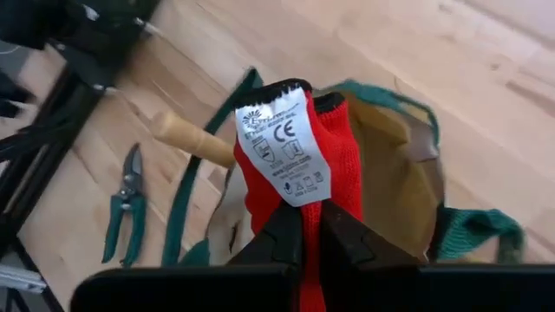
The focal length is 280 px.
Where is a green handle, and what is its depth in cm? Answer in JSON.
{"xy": [116, 200], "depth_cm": 37.8}
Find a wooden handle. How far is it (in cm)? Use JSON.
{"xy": [172, 129], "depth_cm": 14.4}
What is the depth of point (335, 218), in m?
0.08
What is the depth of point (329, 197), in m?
0.09
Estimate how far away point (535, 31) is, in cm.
24.3
